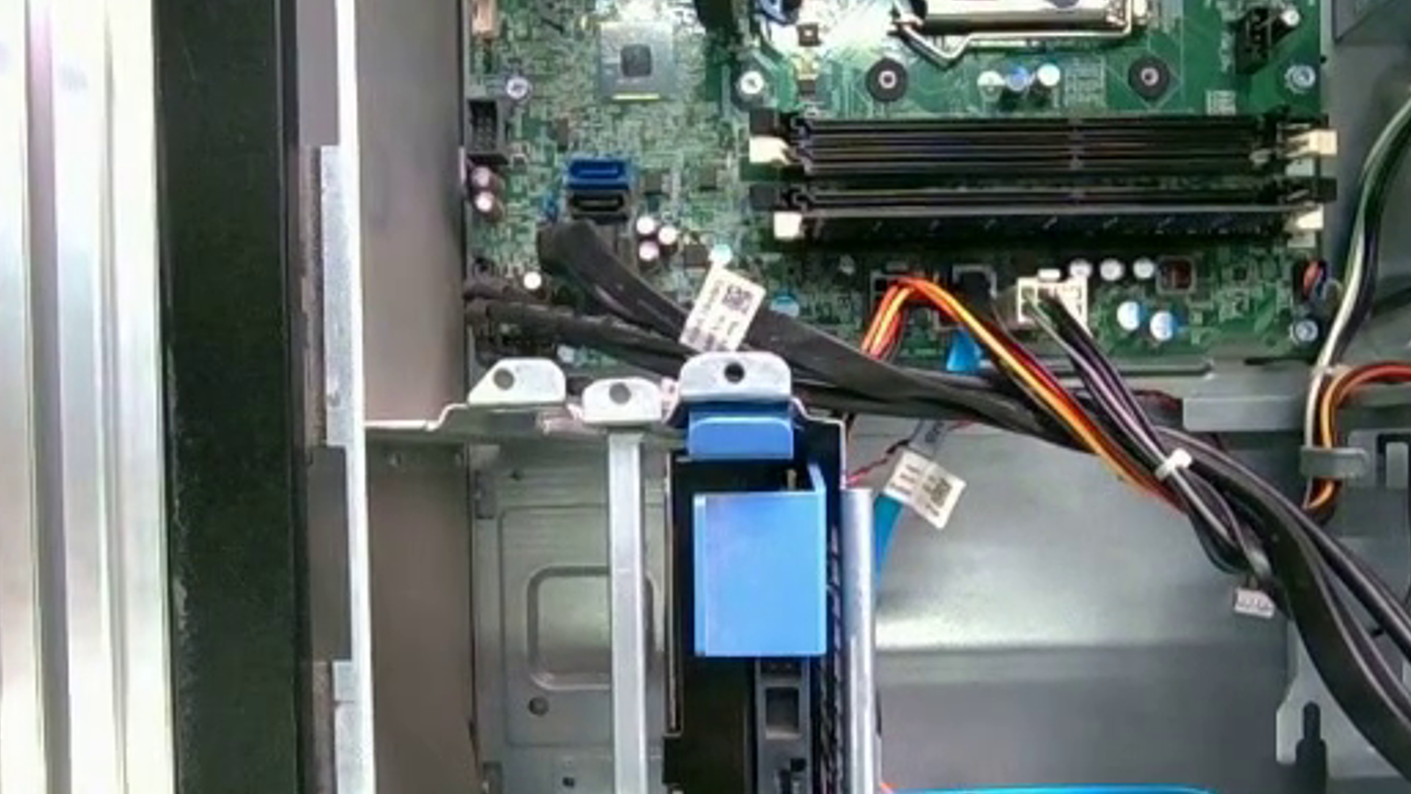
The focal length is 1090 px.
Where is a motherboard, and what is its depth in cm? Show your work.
Location: (824, 56)
Edges: (468, 90), (1319, 90)
Apparent size = 1319 - 468 = 851 px
Real size ≈ 24.4 cm
Distance = focal length × real size / apparent size = 1090 × 24.4 / 851 = 31.3 cm
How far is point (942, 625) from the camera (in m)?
0.33
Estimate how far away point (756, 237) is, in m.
0.31
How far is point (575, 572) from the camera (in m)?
0.33
